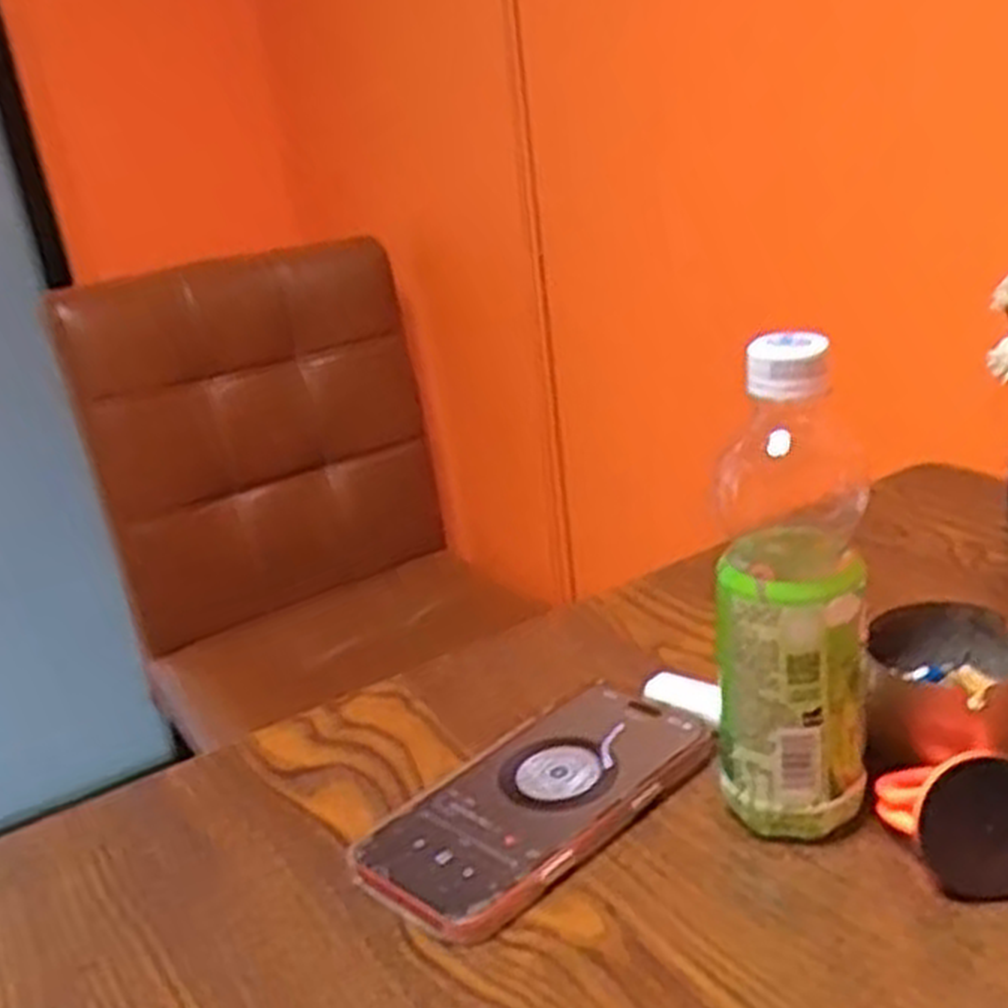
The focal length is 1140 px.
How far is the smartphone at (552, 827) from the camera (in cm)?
51.3
